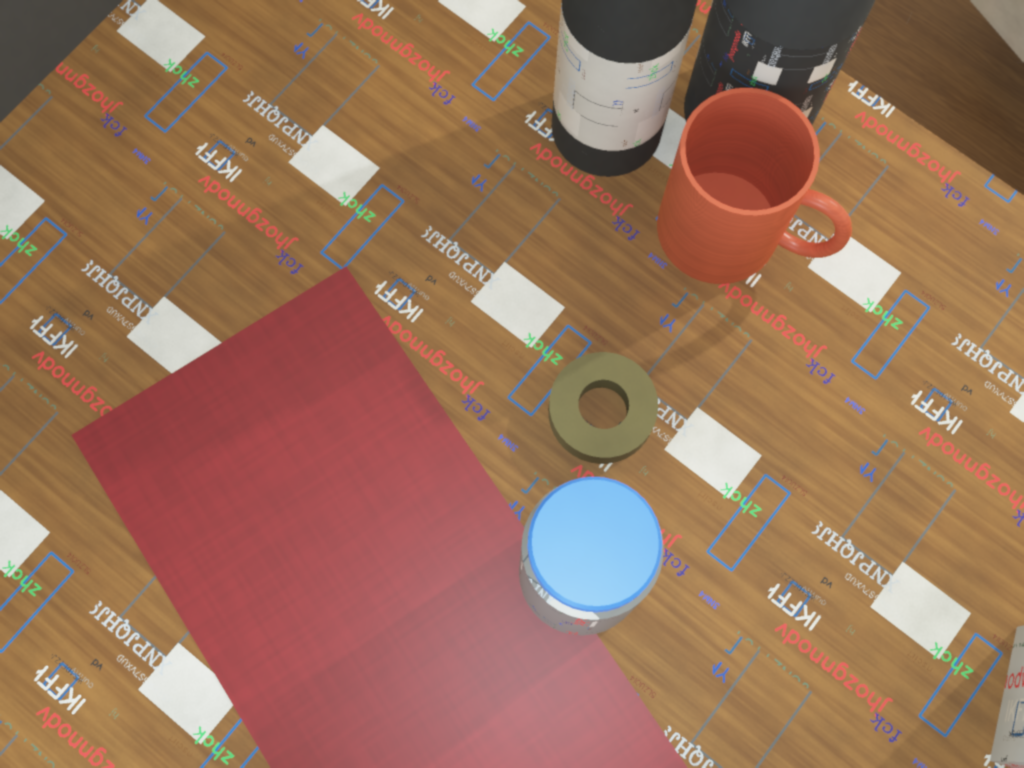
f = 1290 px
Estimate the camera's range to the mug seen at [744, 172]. 85.6 cm
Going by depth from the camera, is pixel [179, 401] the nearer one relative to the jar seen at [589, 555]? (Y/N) N
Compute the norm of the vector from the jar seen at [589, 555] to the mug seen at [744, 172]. 31.7 cm
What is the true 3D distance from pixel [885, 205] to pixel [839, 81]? 9.6 cm
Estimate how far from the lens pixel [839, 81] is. 88.9 cm
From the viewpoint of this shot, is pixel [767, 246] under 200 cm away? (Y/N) Y
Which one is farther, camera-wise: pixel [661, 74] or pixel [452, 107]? pixel [452, 107]
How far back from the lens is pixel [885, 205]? 86.5 cm
